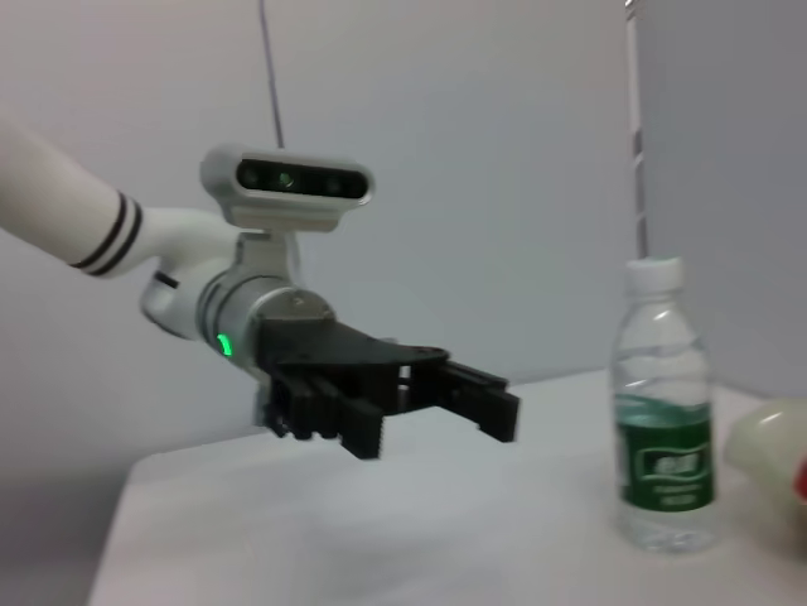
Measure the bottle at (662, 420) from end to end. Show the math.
Actual size ≈ 17.8 cm
Opposite edges: (655, 258), (668, 552)
Size in the image = √((668 − 655)² + (552 − 258)²) = 294 px
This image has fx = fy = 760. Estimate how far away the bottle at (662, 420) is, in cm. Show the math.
Depth = focal length × actual size / size in the image = 760 × 17.8 / 294 = 46.0 cm
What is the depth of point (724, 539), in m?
0.48
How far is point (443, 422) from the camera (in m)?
0.78
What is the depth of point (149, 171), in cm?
78.7
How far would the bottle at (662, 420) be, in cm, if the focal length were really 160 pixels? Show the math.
Depth = focal length × actual size / size in the image = 160 × 17.8 / 294 = 9.7 cm
